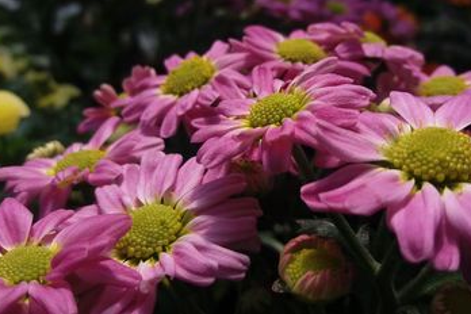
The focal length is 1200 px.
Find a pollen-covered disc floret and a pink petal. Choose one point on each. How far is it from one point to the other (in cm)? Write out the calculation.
Pollen-covered disc floret: pixel (435, 156), depth ≈ 25.9 cm
Pink petal: pixel (356, 190), depth ≈ 25.2 cm
Difference across the image ≈ 1.9 cm
Depth difference = 25.9 - 25.2 = 0.7 cm
Distance = sqrt(difference across the image^2 + depth difference^2) = sqrt(1.9^2 + 0.7^2) = 2.0 cm
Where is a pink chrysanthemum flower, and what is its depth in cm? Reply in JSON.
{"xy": [435, 184], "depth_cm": 25.6}
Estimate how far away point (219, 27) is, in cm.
48.8
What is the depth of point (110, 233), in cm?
25.8
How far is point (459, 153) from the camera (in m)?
0.261
